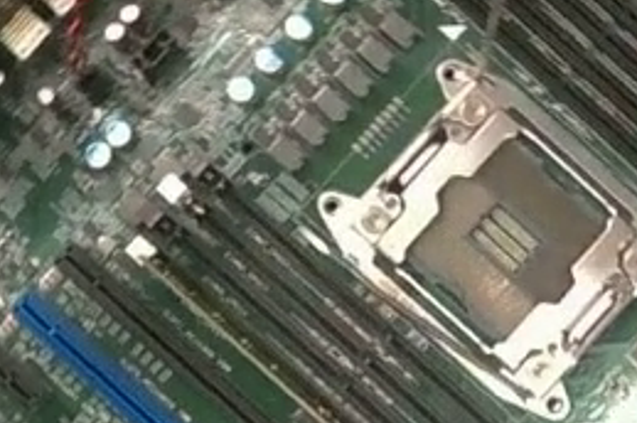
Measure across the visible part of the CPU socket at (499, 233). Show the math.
Actual size ≈ 8.4 cm
Edge pixels: (405, 150), (604, 326)
Size in the image = √((604 − 405)² + (326 − 150)²) = 266 px
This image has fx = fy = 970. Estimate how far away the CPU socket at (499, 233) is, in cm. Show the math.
Depth = focal length × actual size ÷ size in the image = 970 × 8.4 ÷ 266 = 30.6 cm
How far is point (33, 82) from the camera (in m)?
0.311
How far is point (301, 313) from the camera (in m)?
0.308
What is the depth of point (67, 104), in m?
0.311
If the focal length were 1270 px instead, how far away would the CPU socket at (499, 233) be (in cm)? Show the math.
Depth = focal length × actual size ÷ size in the image = 1270 × 8.4 ÷ 266 = 40.1 cm
